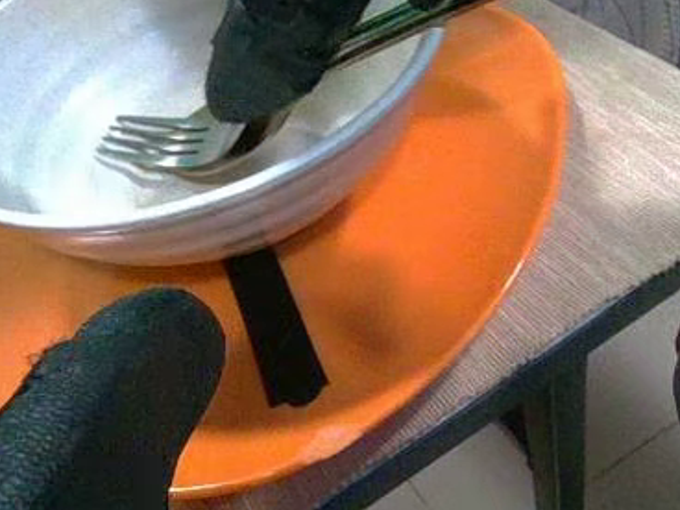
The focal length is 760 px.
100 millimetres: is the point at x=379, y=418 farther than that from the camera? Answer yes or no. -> yes
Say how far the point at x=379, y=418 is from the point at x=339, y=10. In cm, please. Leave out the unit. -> 9.5
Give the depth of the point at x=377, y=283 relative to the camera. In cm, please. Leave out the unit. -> 21.8
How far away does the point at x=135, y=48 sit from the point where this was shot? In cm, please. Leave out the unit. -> 27.2
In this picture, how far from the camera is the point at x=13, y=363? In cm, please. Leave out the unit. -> 22.4
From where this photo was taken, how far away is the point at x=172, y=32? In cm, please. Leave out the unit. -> 27.4
